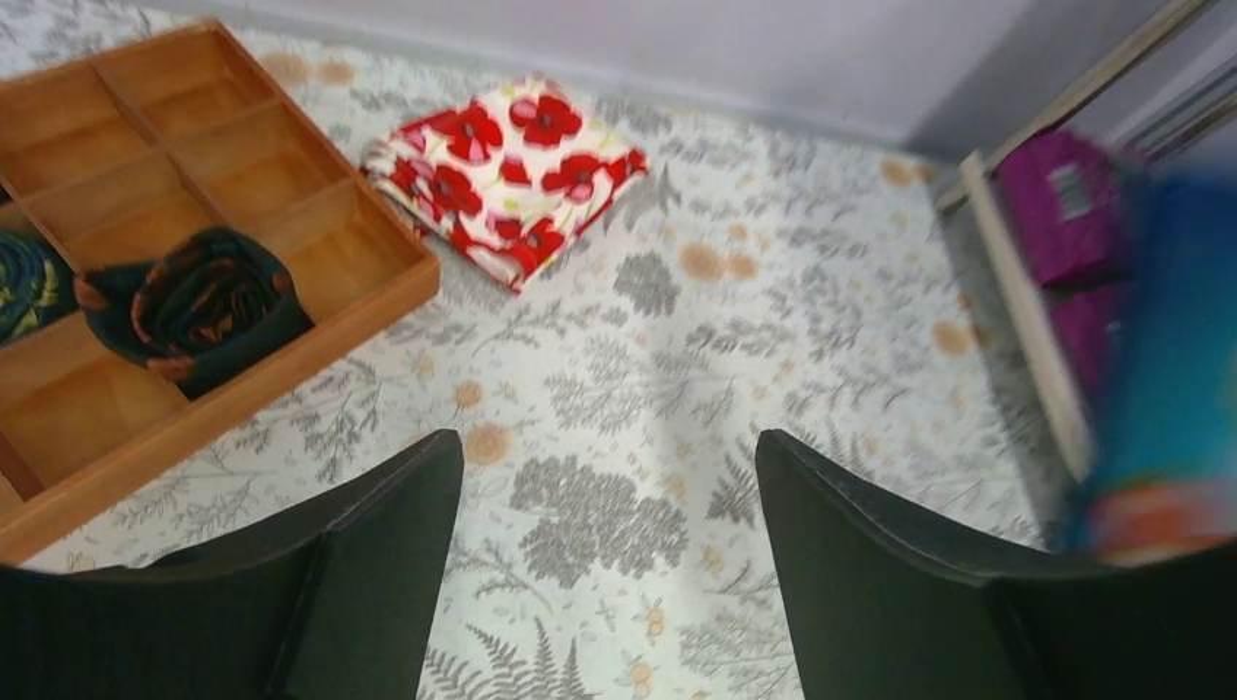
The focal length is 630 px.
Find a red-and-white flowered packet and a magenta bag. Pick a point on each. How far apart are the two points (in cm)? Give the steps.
Red-and-white flowered packet: pixel (508, 168), depth ≈ 50.6 cm
Magenta bag: pixel (1053, 175), depth ≈ 55.5 cm
Offset in the image plane ≈ 47.8 cm
Depth offset = 55.5 - 50.6 = 4.9 cm
Distance = √(offset in the image plane² + depth offset²) = √(47.8² + 4.9²) = 48.1 cm
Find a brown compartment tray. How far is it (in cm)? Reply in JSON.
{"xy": [161, 145], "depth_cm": 41.2}
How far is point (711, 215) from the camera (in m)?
0.59
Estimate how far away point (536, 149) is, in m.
0.52
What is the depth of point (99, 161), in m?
0.43
